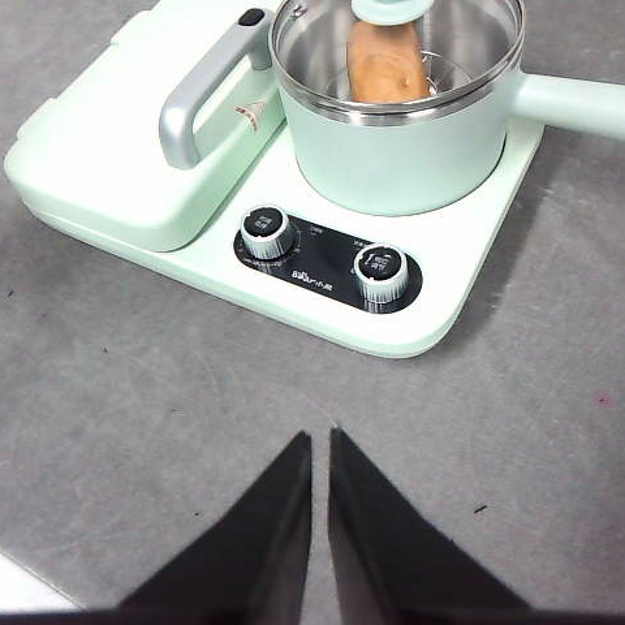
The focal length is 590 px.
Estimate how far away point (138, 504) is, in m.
0.378
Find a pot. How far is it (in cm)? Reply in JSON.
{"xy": [409, 156], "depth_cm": 35.5}
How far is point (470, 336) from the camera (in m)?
0.409
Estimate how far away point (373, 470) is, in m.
0.103
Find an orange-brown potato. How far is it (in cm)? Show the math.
Position in the image: (387, 72)
Edges: (348, 61), (421, 61)
Span in pixels = 421 - 348 = 73 px
Actual span: about 4.5 cm
Depth = focal length * actual span / span in pixels = 590 * 4.5 / 73 = 36.4 cm
